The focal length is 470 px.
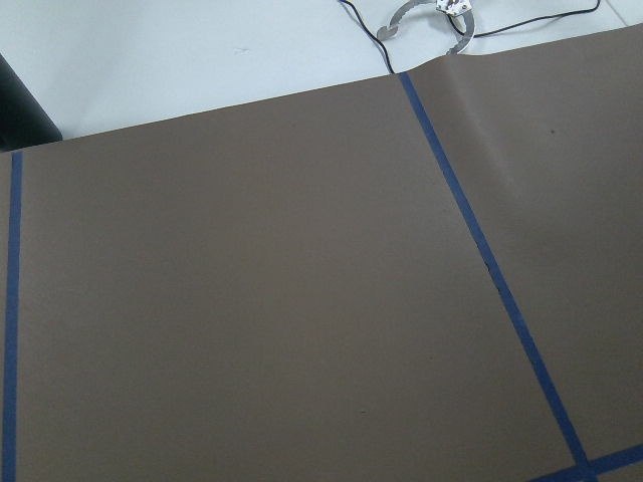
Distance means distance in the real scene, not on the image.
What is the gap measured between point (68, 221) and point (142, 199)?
6.7 cm

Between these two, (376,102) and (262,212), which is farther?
(376,102)

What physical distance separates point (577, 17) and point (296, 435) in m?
0.72

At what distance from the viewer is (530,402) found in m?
0.35

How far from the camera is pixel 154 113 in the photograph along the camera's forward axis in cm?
61.5

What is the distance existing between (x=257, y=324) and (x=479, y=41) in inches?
21.17

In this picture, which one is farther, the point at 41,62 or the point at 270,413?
the point at 41,62

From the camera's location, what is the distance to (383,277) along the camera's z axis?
399mm

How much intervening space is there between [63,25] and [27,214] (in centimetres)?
41.3

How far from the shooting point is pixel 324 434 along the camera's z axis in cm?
34.6

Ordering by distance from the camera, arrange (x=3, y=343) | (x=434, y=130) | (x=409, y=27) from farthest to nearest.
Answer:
(x=409, y=27), (x=434, y=130), (x=3, y=343)

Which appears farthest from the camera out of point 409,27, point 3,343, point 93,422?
point 409,27

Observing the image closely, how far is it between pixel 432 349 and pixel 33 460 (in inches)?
12.16

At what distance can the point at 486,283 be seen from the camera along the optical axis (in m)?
0.40

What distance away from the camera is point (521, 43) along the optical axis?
2.204 ft

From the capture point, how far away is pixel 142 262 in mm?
405

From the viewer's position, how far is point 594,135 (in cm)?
46.6

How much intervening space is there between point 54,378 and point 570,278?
16.86 inches

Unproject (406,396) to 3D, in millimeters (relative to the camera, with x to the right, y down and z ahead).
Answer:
(64, 117, 357)

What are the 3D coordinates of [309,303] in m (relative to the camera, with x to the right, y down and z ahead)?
(-0.010, 0.050, 0.389)

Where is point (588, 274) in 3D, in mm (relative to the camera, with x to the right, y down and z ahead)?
(228, 26, 400)

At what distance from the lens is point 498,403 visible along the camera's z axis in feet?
1.16

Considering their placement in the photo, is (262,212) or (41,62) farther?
(41,62)
